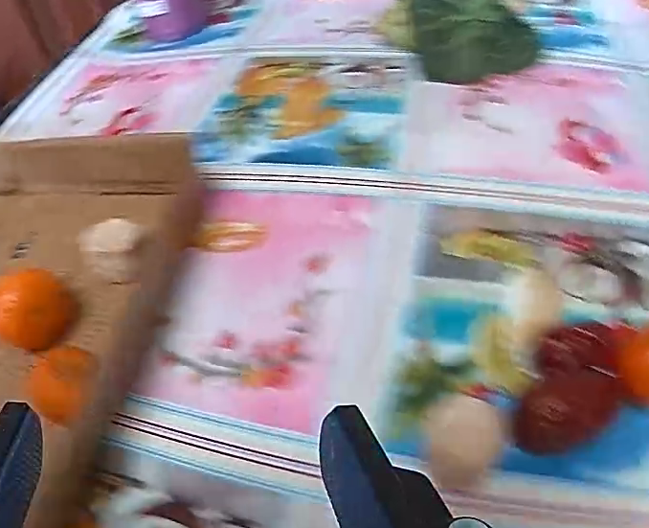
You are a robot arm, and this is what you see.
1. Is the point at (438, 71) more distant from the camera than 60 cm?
No.
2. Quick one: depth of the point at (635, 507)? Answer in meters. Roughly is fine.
0.17 m.
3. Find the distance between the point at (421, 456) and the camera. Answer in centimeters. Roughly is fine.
20 cm.
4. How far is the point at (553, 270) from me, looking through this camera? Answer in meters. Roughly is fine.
0.24 m.
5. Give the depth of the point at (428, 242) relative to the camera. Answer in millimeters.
264 mm.
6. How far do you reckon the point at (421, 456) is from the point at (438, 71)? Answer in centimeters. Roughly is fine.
25 cm.
